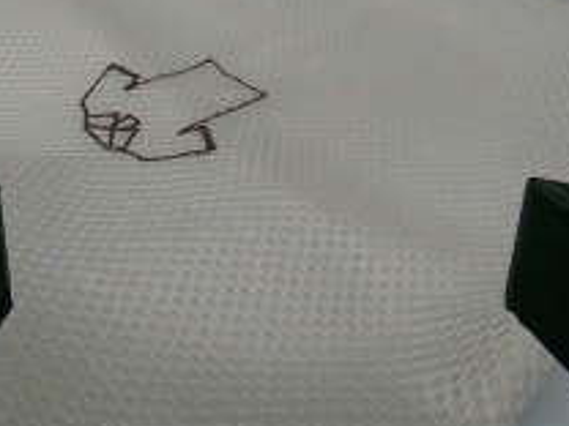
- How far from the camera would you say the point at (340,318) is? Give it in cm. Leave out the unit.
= 15.8
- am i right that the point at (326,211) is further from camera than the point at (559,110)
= No
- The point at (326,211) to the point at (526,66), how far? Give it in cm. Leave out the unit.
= 12.0
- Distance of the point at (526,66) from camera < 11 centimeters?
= No
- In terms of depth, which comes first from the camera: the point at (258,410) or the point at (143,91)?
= point at (258,410)
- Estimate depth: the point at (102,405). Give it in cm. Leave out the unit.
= 13.4
